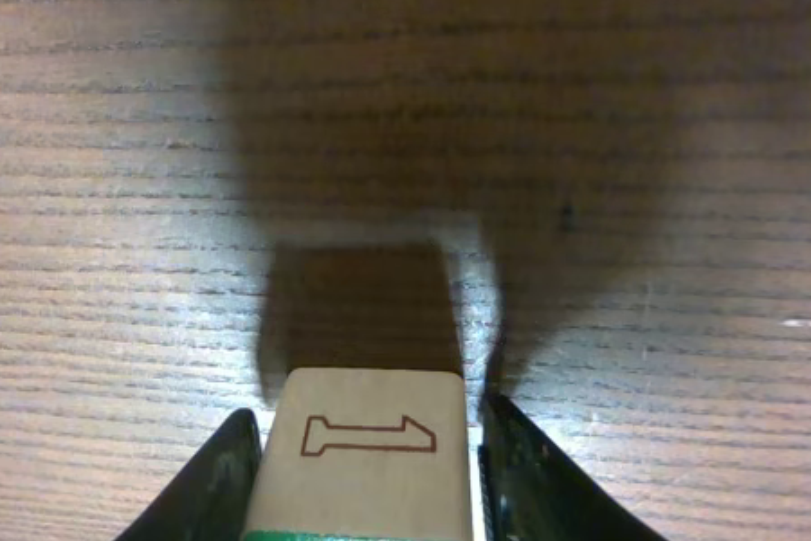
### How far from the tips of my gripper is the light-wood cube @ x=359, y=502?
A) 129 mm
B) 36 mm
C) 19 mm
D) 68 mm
C)

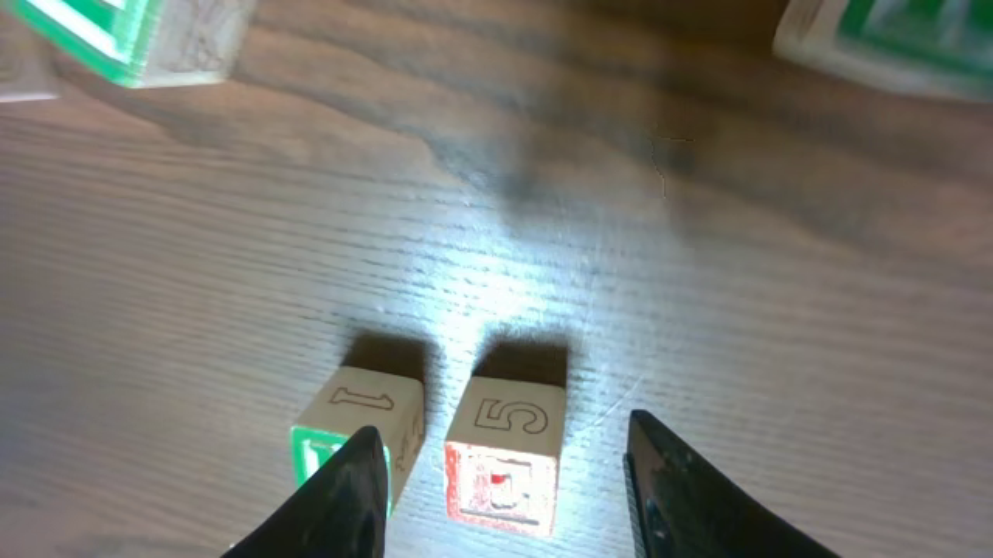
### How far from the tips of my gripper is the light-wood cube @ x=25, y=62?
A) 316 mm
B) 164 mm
B)

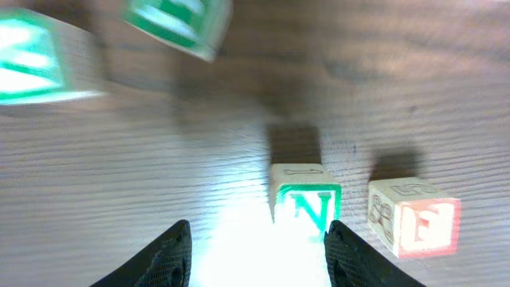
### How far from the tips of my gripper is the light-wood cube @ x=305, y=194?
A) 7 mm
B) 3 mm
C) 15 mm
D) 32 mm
D)

